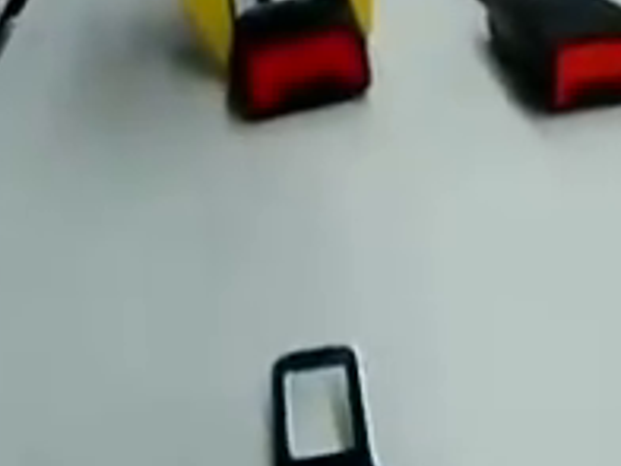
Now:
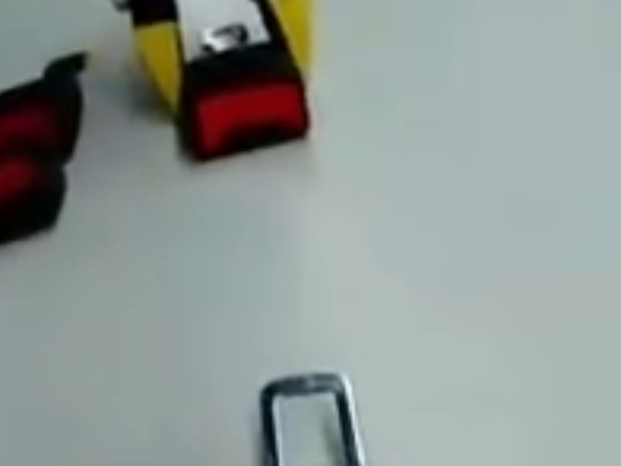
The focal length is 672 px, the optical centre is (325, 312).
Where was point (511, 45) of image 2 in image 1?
out of view
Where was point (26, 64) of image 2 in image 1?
out of view
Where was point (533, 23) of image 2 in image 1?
out of view
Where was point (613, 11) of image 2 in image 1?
out of view
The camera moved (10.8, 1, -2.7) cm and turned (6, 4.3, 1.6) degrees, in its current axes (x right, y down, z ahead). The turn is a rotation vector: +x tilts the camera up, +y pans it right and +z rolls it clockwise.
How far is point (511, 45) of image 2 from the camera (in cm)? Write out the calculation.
Match in image 1: out of view, so can't triangulate
Depth by eye ~ 33.2 cm
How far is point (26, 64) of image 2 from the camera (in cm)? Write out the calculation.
Match in image 1: out of view, so can't triangulate
Depth by eye ~ 41.5 cm
